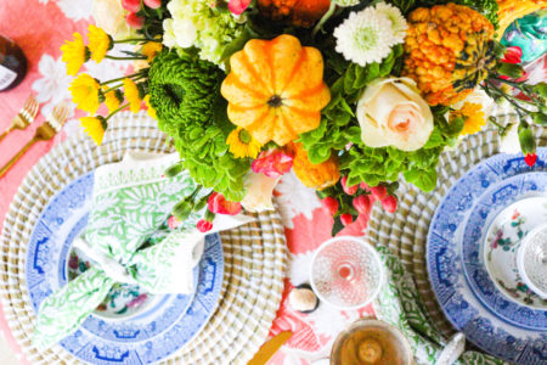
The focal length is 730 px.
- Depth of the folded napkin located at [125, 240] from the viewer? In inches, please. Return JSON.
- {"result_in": 36.7}
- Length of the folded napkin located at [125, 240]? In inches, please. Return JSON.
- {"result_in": 11.7}
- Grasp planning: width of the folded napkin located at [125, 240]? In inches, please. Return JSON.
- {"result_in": 6.7}
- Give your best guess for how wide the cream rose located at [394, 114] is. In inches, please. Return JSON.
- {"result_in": 2.6}
